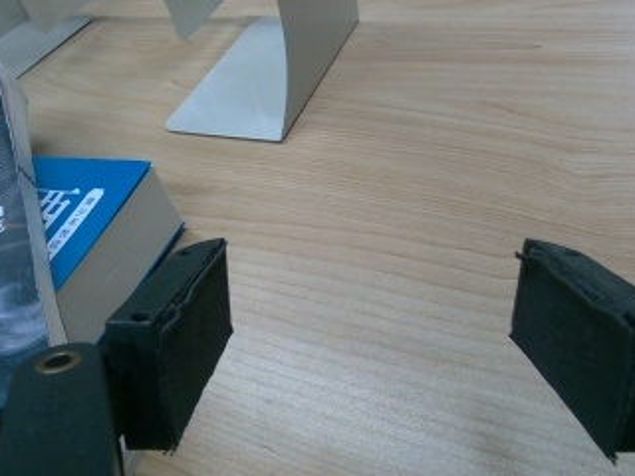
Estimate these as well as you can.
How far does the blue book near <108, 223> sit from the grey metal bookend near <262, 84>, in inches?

5.9

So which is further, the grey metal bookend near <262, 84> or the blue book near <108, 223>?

grey metal bookend

